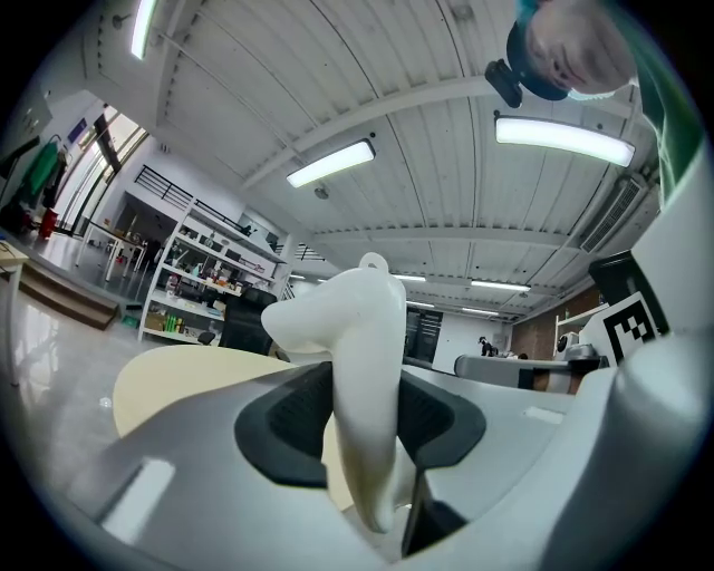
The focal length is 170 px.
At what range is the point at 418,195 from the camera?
6.552ft

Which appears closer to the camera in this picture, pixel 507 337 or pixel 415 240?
pixel 415 240

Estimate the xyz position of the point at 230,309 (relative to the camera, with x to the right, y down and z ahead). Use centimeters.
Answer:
(-104.7, 22.1, 120.4)

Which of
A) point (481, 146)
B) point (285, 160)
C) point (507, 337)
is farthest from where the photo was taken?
point (507, 337)

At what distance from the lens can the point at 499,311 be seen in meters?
4.28

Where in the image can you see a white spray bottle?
[359,369]

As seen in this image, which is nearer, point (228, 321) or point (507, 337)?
point (228, 321)

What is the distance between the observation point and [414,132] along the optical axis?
1225 mm

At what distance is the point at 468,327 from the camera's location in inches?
194.16

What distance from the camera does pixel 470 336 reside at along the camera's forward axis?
4.82 meters

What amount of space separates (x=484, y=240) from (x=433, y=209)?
34.56 inches

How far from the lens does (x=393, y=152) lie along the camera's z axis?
1.51 metres

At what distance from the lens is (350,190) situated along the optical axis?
227.2 cm

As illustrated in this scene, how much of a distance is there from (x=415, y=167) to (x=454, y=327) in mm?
5290

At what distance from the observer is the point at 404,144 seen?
1.39m

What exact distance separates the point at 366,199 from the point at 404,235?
87.7 centimetres

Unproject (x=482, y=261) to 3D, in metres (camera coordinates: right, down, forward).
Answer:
(2.559, -0.437, 2.907)

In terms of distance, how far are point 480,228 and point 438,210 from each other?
2.288 ft
